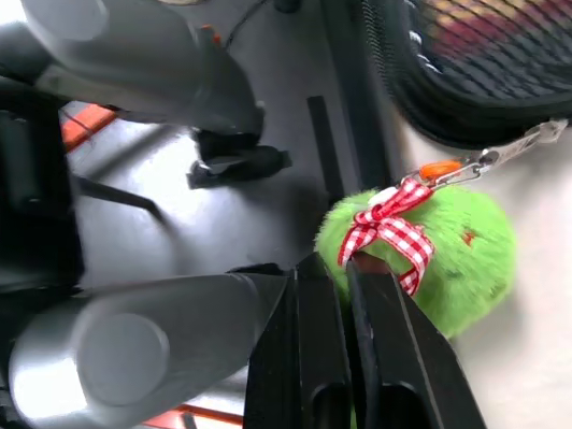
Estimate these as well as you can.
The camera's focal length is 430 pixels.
**How far off is the small green charm at pixel x=429, y=256 from whoever took this picture?**
94 mm

**how far away is the surface at x=213, y=76 from the camera in this shot**
431 mm

**Tell me how far into the scene the surface at x=151, y=79 sits, measured from the camera.**
346 mm

**which one is more distant the surface at x=462, y=297 or the surface at x=137, y=71**
the surface at x=137, y=71

**How much farther into the scene does the surface at x=38, y=312 lie than the surface at x=305, y=263?**
168 mm

**dist the small green charm at pixel x=429, y=256 to the surface at x=56, y=2?**
278 mm

